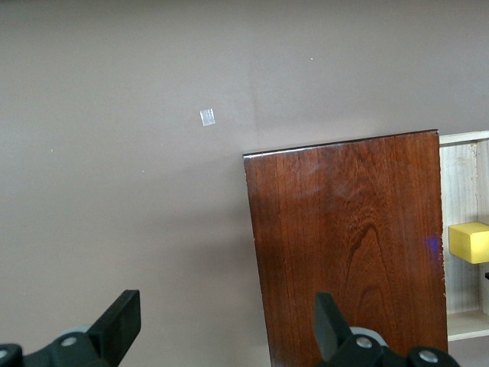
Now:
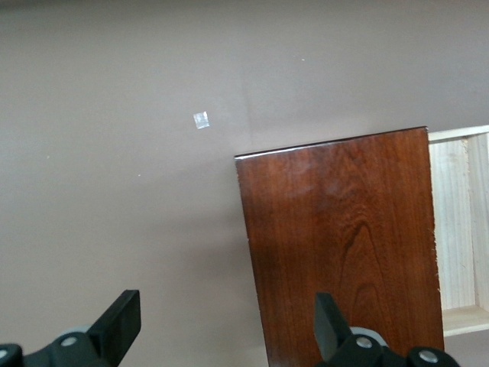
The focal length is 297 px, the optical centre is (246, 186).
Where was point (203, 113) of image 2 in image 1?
[209, 110]
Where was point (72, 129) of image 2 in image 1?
[77, 123]
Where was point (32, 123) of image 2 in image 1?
[36, 116]
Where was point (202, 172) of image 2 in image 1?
[207, 170]
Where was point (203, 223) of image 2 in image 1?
[207, 221]
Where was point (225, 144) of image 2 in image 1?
[230, 142]
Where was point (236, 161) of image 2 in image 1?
[244, 160]
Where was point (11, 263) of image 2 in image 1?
[12, 256]
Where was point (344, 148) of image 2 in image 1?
[354, 149]
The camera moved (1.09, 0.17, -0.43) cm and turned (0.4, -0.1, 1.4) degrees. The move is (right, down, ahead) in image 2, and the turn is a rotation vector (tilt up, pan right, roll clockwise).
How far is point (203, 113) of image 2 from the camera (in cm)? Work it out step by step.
In image 1: (209, 110)
Lens distortion: small
With the camera's turn undone = (209, 110) rotated by (-0.4, 0.1, -1.4) degrees = (208, 113)
Disparity in x = 208 - 203 = 5 px, too small to triangulate
Depth by eye: about 57.9 cm
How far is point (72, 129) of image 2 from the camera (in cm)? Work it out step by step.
In image 1: (77, 123)
Lens distortion: small
With the camera's turn undone = (77, 123) rotated by (-0.4, 0.1, -1.4) degrees = (76, 129)
Disparity in x = 76 - 72 = 4 px, too small to triangulate
Depth by eye: about 57.8 cm
